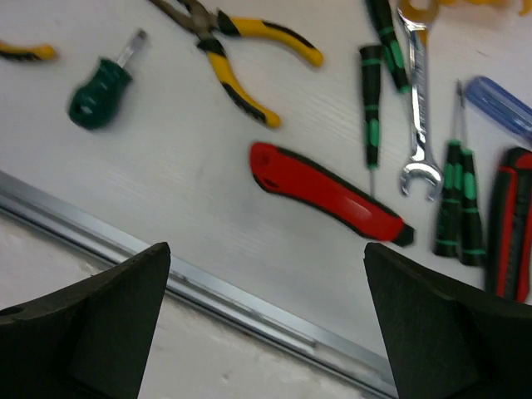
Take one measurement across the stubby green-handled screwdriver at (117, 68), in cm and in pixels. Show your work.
Real span: about 9.8 cm
Endpoints: (79, 126), (143, 30)
Span in pixels = sqrt((143 - 79)^2 + (126 - 30)^2) = 115 px
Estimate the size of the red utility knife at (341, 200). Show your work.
Real span: about 15.3 cm
Endpoints: (250, 157), (413, 234)
Span in pixels = sqrt((413 - 250)^2 + (234 - 157)^2) = 180 px
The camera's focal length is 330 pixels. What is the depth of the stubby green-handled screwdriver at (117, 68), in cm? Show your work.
Distance = focal length * real span / span in pixels = 330 * 9.8 / 115 = 28.1 cm
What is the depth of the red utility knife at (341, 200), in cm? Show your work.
Distance = focal length * real span / span in pixels = 330 * 15.3 / 180 = 28.1 cm
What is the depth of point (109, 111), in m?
0.270
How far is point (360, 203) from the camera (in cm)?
26.6
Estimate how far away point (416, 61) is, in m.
0.267
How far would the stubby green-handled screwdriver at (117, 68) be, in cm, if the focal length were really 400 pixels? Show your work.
Distance = focal length * real span / span in pixels = 400 * 9.8 / 115 = 34.1 cm
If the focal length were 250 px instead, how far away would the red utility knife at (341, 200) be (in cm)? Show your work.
Distance = focal length * real span / span in pixels = 250 * 15.3 / 180 = 21.2 cm
